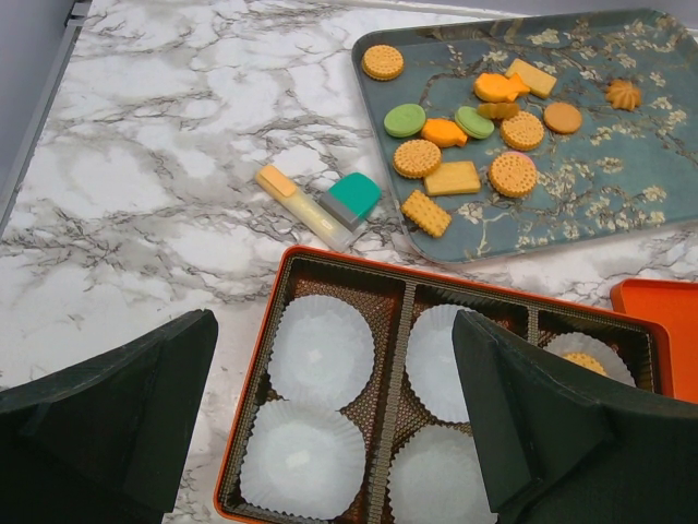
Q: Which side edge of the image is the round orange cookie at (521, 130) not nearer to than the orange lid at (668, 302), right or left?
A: right
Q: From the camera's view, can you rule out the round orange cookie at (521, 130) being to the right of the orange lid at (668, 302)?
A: yes
